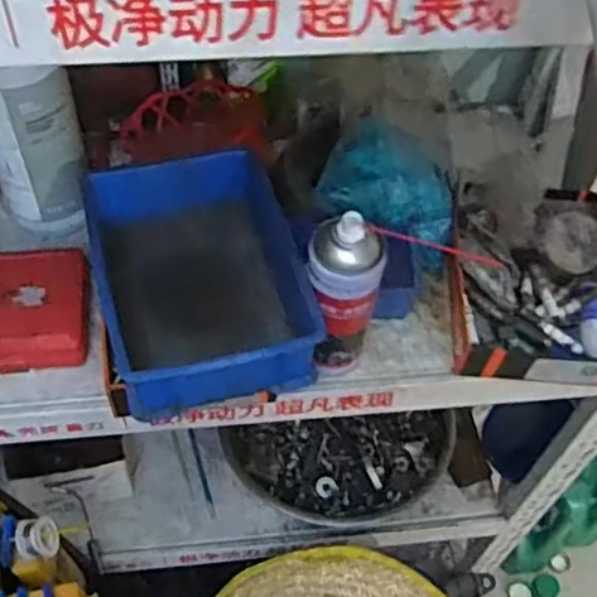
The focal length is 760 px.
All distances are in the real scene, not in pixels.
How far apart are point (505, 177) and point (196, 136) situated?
0.350 meters

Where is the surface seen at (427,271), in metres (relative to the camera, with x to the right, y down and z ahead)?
(0.138, -0.025, 0.837)

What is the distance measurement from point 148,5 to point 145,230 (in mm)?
373

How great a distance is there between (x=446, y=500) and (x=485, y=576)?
0.786 feet

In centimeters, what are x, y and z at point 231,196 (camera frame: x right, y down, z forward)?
(-6.9, -10.1, 78.9)

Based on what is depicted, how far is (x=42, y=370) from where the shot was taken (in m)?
0.736

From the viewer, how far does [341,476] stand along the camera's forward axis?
1091 millimetres

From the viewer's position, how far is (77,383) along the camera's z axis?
726 mm

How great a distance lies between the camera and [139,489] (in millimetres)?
1103

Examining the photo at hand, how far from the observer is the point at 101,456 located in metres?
1.171

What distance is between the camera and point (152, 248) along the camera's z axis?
0.766 meters

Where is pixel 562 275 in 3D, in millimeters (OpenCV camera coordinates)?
(273, -20, 810)

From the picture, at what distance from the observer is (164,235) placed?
30.37 inches

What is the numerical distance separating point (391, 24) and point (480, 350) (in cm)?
38.1

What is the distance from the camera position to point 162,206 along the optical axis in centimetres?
77.9

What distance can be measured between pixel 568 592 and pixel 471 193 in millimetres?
1053

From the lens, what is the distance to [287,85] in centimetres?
90.3
